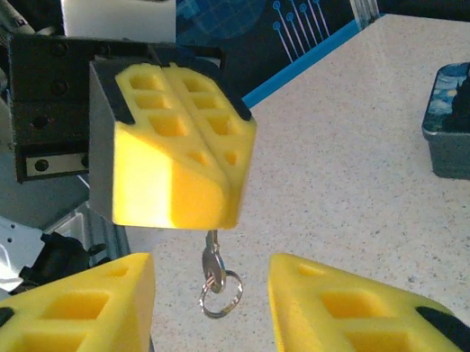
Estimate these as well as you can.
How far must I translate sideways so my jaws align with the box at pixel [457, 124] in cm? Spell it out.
right by twenty-six centimetres
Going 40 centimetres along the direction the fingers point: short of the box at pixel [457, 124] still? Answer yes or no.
no
